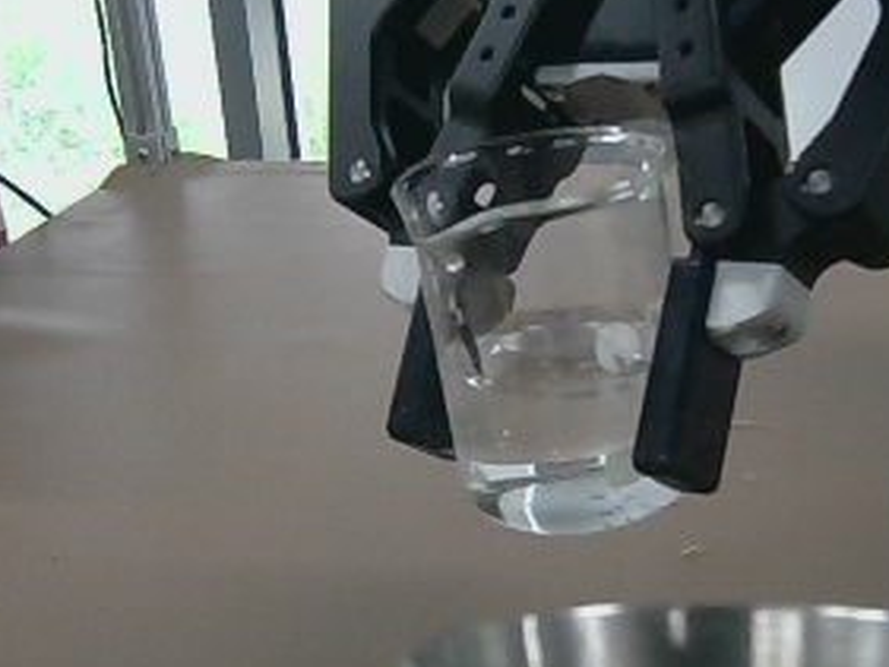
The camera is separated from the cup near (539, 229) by 0.26m.
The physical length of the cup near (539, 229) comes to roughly 0.08m.
